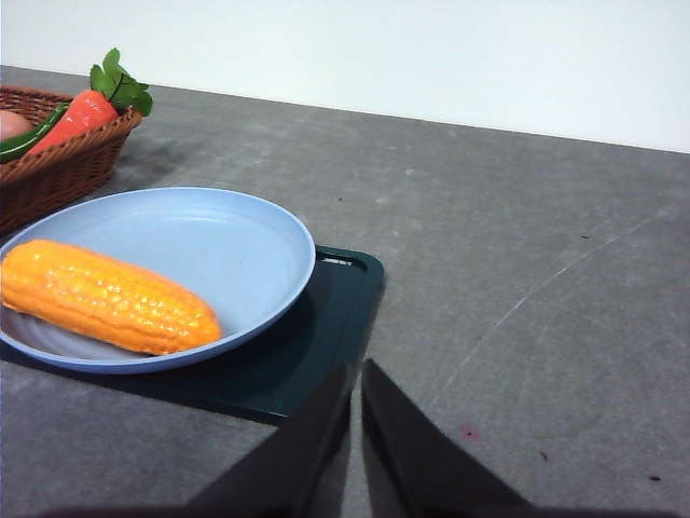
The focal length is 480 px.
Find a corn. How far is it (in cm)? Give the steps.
Pixel: (109, 297)
Opposite edges: (98, 339), (123, 262)
Apparent size = sqrt((123 - 98)^2 + (339 - 262)^2) = 81 px
Real size: about 4.5 cm
Distance = focal length * real size / apparent size = 480 * 4.5 / 81 = 26.7 cm
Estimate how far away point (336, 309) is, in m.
0.323
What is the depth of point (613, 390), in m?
0.280
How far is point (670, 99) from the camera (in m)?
0.613
